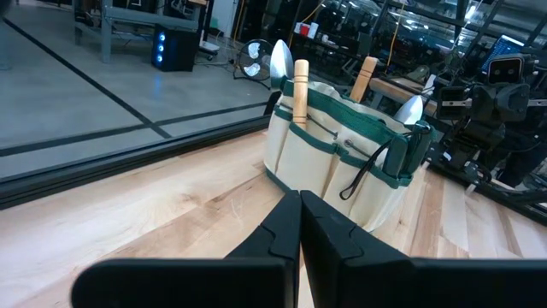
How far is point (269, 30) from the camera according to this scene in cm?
450.7

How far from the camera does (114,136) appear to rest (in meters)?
2.065

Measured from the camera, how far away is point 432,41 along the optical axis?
3590 millimetres

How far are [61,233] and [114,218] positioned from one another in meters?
0.045

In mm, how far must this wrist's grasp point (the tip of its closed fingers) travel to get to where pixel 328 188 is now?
261

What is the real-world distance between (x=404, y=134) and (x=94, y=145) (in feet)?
6.969

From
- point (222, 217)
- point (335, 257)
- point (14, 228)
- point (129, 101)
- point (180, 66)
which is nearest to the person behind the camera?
point (335, 257)

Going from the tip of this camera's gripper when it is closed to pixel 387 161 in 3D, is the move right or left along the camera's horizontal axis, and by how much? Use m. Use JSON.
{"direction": "right", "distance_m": 0.113}

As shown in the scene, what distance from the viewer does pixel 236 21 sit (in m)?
4.722

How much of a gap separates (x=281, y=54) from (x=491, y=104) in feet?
1.524

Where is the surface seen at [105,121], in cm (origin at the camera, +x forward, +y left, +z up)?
(219.5, 136.0, 28.3)

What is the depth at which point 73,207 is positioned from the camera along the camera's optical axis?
0.276 m

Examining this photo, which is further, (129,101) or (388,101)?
(129,101)

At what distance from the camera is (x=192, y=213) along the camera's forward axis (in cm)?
31.8

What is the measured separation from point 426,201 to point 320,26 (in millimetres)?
4180

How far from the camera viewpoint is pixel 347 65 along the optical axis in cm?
413.0

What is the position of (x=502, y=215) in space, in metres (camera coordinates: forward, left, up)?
(0.586, -0.488, -0.124)

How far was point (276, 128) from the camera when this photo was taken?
0.400 m

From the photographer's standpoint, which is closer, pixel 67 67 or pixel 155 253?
pixel 155 253

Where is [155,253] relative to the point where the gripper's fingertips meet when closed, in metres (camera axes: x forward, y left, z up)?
(0.150, 0.123, -0.072)

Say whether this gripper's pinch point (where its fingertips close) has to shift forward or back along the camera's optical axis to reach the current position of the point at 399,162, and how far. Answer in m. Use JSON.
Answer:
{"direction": "forward", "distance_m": 0.190}

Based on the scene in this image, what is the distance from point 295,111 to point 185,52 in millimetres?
3808

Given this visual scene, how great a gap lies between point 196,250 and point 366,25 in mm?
4323

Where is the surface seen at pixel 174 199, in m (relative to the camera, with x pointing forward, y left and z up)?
(0.328, 0.120, -0.050)

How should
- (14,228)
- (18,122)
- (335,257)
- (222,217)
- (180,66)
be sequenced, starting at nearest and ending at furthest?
1. (335,257)
2. (14,228)
3. (222,217)
4. (18,122)
5. (180,66)

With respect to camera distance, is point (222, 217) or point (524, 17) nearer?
point (222, 217)

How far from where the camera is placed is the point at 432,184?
2.006ft
